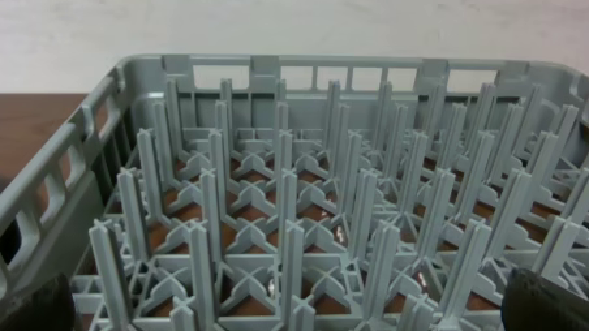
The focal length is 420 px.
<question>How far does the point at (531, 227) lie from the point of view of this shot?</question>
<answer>Roughly 0.379 metres.</answer>
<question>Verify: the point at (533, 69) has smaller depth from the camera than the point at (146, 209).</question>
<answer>Nope.</answer>
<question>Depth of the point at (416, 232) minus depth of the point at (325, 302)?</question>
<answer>by 0.062 metres</answer>
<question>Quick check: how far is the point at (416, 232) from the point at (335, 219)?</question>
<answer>My estimate is 0.068 metres.</answer>
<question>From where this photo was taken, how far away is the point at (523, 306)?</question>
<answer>I'd say 0.077 metres.</answer>
